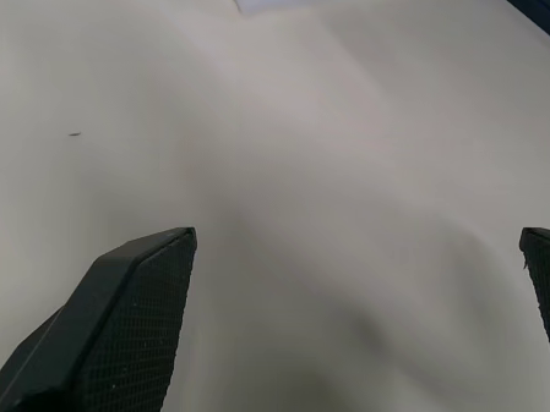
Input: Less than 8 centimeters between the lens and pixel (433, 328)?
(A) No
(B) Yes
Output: A
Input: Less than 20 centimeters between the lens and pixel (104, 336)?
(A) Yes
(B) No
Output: A
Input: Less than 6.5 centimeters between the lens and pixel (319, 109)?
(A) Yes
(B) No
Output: B
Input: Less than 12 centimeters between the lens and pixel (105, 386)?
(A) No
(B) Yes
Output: B
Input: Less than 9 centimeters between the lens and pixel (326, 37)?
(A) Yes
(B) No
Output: B
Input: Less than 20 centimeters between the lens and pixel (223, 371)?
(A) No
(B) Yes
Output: B
